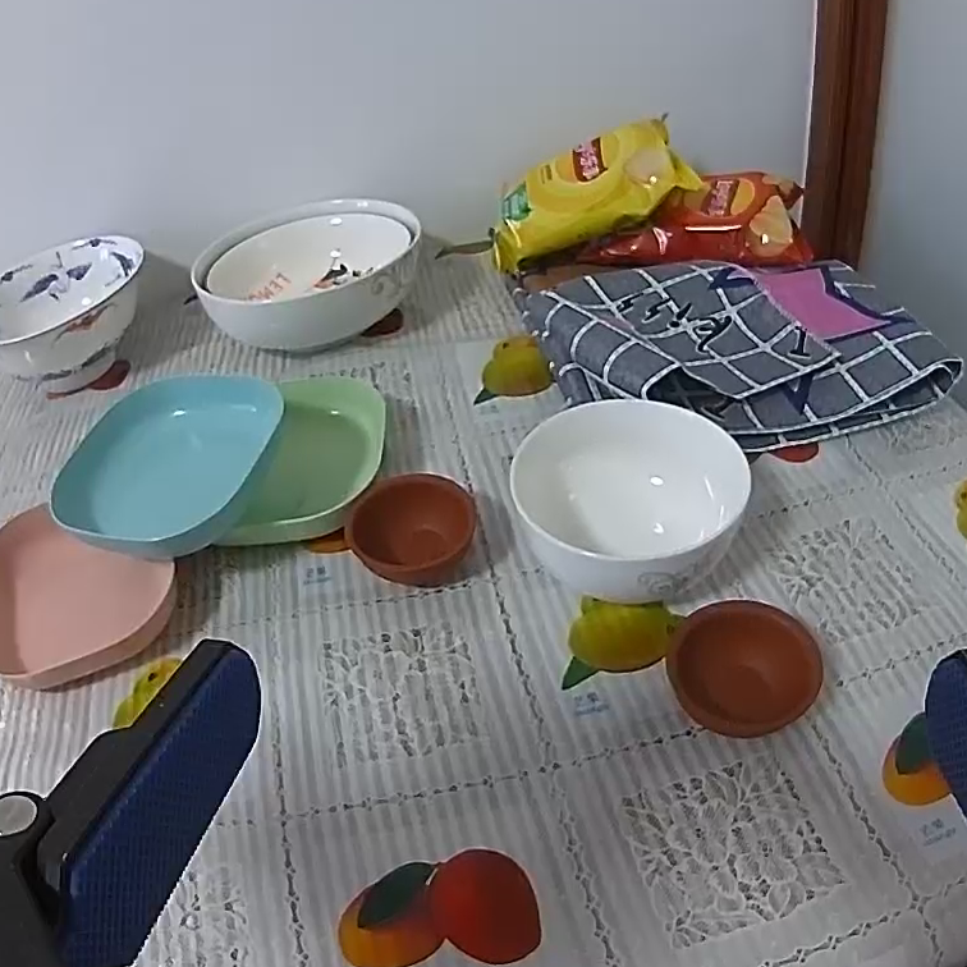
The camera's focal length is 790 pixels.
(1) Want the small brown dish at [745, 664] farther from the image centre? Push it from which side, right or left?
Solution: Left
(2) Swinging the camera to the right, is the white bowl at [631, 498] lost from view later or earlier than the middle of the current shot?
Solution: Later
